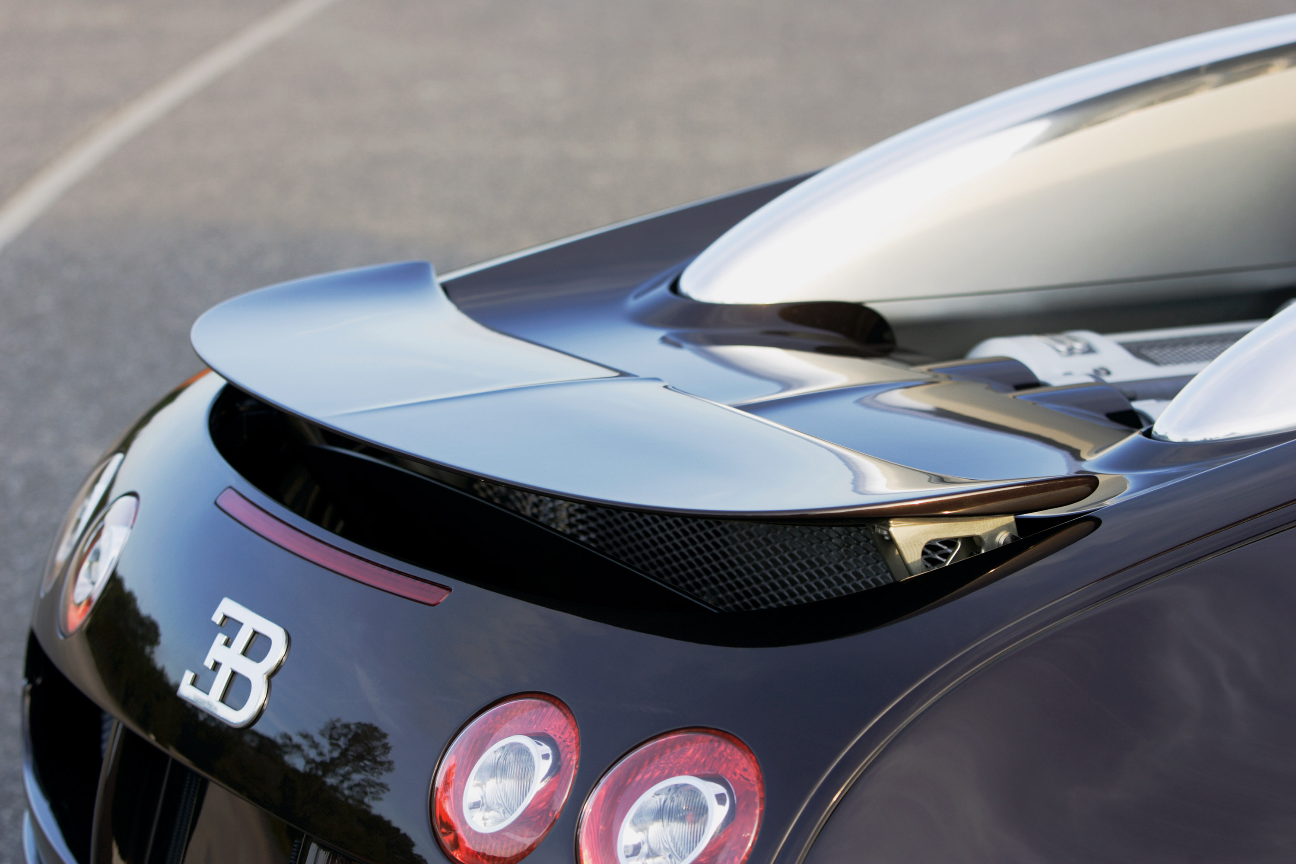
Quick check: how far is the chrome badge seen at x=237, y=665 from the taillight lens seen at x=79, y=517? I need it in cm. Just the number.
51
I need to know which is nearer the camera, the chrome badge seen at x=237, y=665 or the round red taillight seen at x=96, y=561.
chrome badge
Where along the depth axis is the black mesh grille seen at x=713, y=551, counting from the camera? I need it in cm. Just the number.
152
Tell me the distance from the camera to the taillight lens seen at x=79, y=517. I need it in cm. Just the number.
193
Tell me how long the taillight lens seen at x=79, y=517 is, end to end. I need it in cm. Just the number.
18
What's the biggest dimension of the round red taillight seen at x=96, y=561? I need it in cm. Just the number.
16
